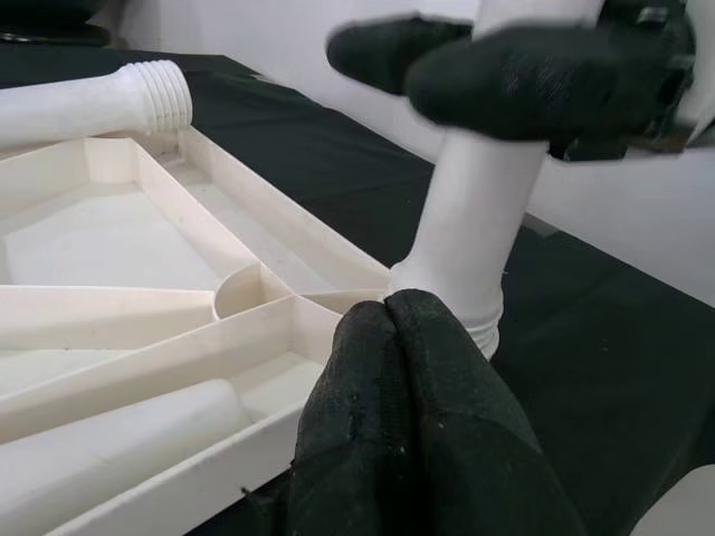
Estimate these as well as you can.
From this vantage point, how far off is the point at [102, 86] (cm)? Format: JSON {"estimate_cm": 32.6}
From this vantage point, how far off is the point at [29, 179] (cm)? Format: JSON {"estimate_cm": 28.4}
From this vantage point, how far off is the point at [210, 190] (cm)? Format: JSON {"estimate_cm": 34.8}
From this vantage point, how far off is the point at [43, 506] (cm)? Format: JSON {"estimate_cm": 12.2}
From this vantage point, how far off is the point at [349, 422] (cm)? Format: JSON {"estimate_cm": 6.1}
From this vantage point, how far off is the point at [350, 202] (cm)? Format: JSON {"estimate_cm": 39.2}
